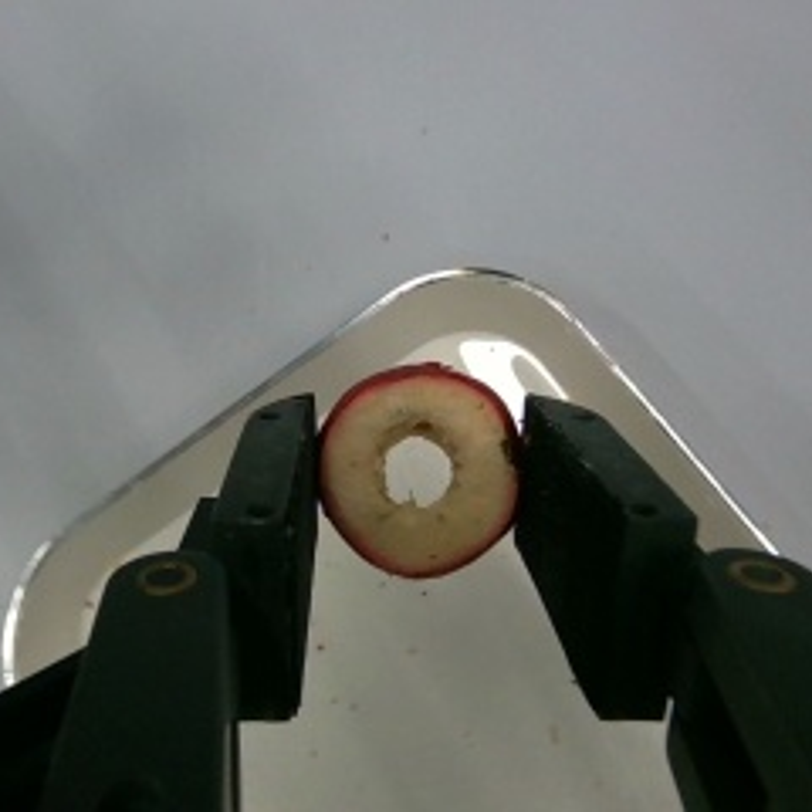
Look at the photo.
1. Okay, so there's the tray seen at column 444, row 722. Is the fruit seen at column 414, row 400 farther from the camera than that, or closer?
closer
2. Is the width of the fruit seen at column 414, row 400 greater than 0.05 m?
no
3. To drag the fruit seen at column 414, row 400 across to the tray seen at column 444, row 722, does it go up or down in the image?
down
